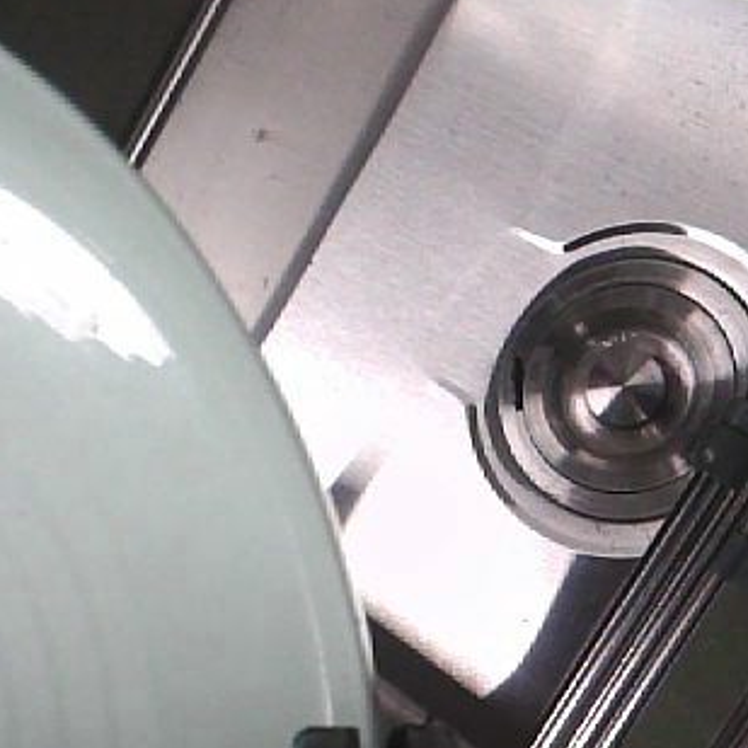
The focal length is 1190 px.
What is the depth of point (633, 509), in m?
0.47
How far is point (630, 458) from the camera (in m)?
0.47
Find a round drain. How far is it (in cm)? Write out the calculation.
Position in the image: (625, 359)
Endpoints: (532, 523), (694, 243)
Apparent size = sqrt((694 - 532)**2 + (523 - 243)**2) = 323 px
Real size ~ 12.7 cm
Depth = focal length * real size / apparent size = 1190 * 12.7 / 323 = 46.8 cm
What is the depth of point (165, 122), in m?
0.57
